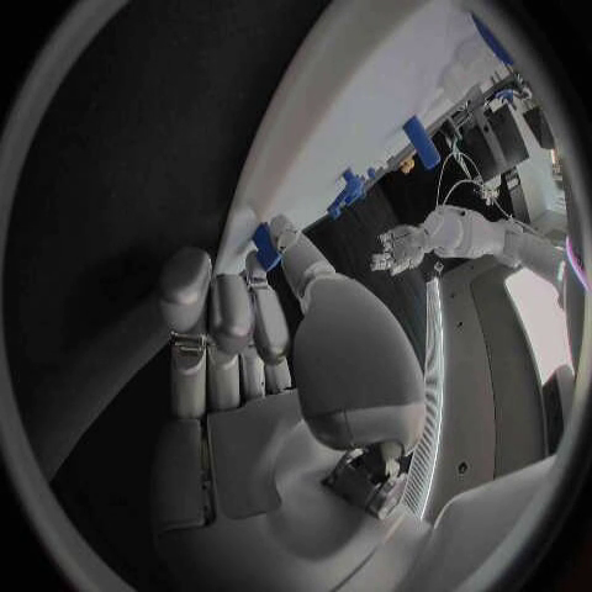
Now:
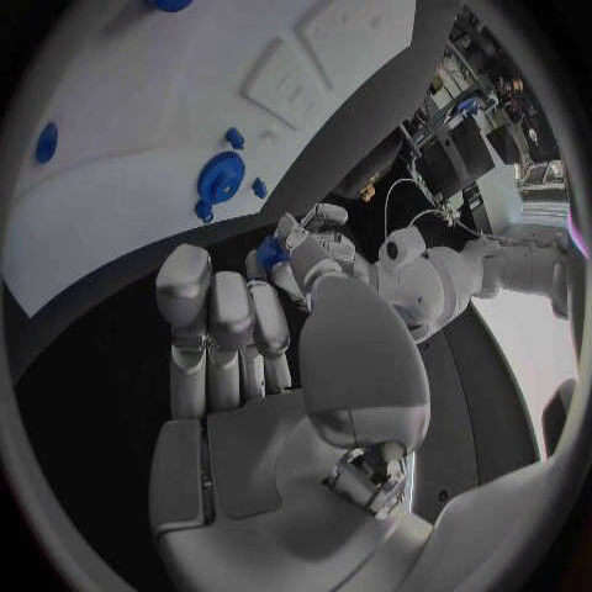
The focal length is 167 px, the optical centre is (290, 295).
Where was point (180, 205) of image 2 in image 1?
[321, 209]
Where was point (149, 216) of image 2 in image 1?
[307, 217]
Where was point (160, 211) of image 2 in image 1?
[312, 214]
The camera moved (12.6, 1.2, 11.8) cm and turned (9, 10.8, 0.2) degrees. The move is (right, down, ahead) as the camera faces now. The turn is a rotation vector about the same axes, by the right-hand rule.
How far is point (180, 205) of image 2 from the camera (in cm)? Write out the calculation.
Same point in image 1: (321, 209)
Lens distortion: too large to triangulate
Depth by eye ≈ 15.8 cm
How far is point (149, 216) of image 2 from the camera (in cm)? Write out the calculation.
Same point in image 1: (307, 217)
Lens distortion: too large to triangulate
Depth by eye ≈ 13.1 cm
